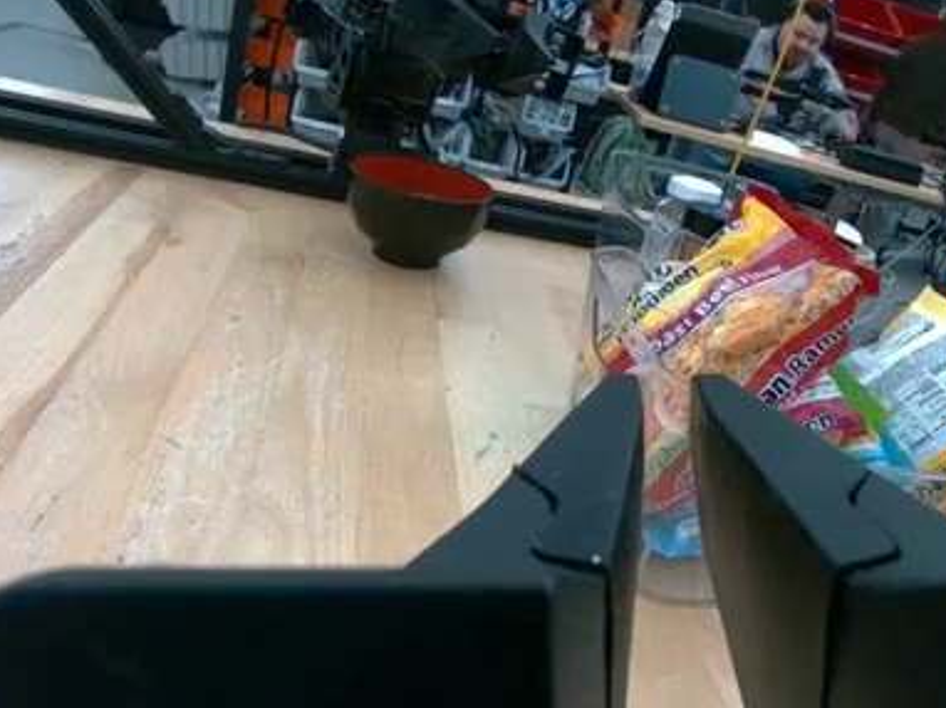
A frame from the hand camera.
In terms of the image's left and right, which way does the packet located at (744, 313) go to reach the bowl located at (419, 201)?
left
Based on the image, is the bowl located at (419, 201) less than 14 cm across? Answer yes or no.
yes
With respect to the picture, does the bowl located at (419, 201) head down or up to reach the packet?
down
hey, quick one: if someone slid the bowl located at (419, 201) over to the packet, would it be getting closer to the camera or farther from it?
closer
